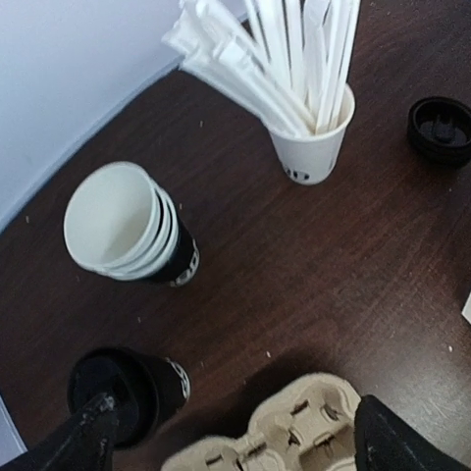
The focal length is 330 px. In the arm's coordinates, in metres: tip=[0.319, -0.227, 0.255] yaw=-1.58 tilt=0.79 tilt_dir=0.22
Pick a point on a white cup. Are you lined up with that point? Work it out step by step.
White cup: at (113, 210)
Going straight down, the gripper lands at: (289, 376)
Gap right in the picture ~ -0.136 m
Gap up in the picture ~ 0.139 m
Picture right, in the arm's axes = (cos(yaw), sin(yaw)) = (cos(-1.58), sin(-1.58)) = (-0.009, -1.000)
Picture up, in the arm's axes = (-sin(yaw), cos(yaw)) = (1.000, -0.009)
Move = gap right * picture right + gap up * picture up = -0.136 * (-0.009, -1.000) + 0.139 * (1.000, -0.009) = (0.140, 0.135) m
Target = tip + move = (0.319, -0.227) + (0.140, 0.135) = (0.459, -0.092) m
Distance to move = sqrt(0.140**2 + 0.135**2) = 0.194 m
Lined up (within 0.02 m)? 0.194 >= 0.02, so no
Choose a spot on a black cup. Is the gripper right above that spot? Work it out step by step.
Black cup: at (150, 388)
Going straight down, the gripper lands at: (289, 376)
Gap right in the picture ~ -0.101 m
Gap up in the picture ~ -0.008 m
Picture right, in the arm's axes = (cos(yaw), sin(yaw)) = (cos(-1.58), sin(-1.58)) = (-0.009, -1.000)
Picture up, in the arm's axes = (-sin(yaw), cos(yaw)) = (1.000, -0.009)
Move = gap right * picture right + gap up * picture up = -0.101 * (-0.009, -1.000) + (-0.008) * (1.000, -0.009) = (-0.007, 0.101) m
Target = tip + move = (0.319, -0.227) + (-0.007, 0.101) = (0.312, -0.126) m
Distance to move = sqrt((-0.007)**2 + 0.101**2) = 0.101 m
Lined up (within 0.02 m)? 0.101 >= 0.02, so no
